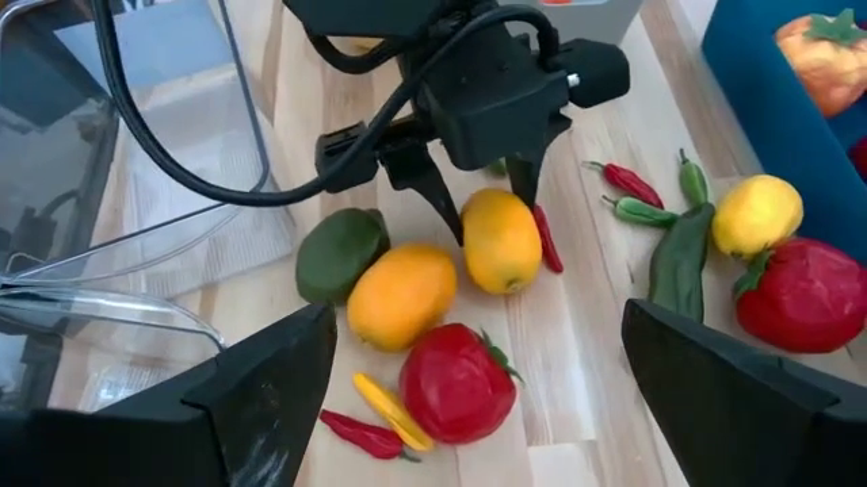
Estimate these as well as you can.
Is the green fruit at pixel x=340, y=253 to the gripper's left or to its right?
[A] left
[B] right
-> [A]
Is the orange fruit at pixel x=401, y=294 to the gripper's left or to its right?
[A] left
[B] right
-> [A]
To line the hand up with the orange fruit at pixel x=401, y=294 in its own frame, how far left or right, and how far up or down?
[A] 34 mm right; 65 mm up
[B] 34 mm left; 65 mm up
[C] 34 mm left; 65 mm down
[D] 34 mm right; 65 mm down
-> [C]
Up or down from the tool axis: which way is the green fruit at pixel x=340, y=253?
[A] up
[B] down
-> [B]
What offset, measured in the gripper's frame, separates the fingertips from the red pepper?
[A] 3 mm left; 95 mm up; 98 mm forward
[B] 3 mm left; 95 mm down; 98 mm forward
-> [B]
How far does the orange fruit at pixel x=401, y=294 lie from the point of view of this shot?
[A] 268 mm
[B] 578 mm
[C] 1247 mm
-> [A]
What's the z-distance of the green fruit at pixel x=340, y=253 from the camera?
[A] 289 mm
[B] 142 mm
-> [A]
